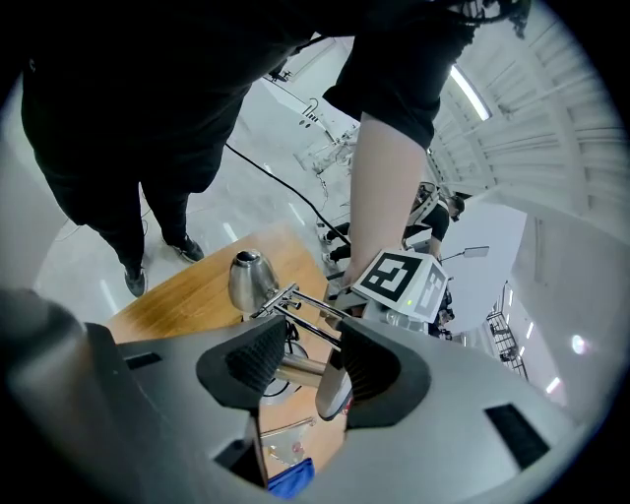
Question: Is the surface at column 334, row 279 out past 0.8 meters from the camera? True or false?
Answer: true

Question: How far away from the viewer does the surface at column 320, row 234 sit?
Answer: 1.70 meters

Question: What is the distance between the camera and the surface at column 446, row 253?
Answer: 2.05 meters

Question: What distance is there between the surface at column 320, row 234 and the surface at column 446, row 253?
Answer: 2.25 meters

